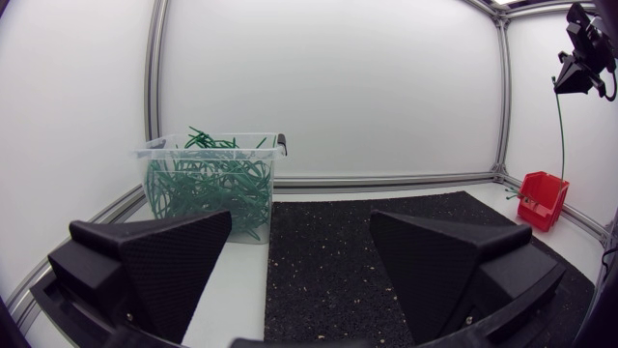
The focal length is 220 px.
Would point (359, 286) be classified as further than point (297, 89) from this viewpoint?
No

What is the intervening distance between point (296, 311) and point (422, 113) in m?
0.668

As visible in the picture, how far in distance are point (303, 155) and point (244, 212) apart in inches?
12.59

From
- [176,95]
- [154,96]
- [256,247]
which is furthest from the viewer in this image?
[176,95]

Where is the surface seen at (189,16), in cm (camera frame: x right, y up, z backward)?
(-33.2, 42.4, -50.0)

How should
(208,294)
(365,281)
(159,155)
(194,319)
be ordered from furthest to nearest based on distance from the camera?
(159,155) → (365,281) → (208,294) → (194,319)

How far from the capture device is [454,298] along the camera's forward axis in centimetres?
4.1

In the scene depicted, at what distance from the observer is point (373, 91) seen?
602mm

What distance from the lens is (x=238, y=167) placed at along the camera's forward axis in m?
0.316

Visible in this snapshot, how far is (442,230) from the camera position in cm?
5.5

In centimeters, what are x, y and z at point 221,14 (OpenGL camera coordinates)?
(-22.8, 41.7, -50.9)

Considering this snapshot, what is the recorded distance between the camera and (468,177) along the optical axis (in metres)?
0.661

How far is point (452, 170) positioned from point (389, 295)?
0.668m

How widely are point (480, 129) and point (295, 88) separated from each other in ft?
2.470

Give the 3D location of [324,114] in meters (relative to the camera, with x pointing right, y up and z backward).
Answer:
(0.071, 0.121, -0.609)

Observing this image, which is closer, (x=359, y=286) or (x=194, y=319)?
(x=194, y=319)

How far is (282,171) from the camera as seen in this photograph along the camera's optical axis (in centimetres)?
63.8

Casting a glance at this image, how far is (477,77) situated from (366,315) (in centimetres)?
90.1

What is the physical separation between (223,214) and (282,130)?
1.723ft

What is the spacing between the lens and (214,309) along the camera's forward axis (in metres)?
0.210

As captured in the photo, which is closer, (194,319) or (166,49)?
(194,319)

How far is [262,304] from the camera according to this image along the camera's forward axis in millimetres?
230

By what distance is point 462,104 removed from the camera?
0.634 metres
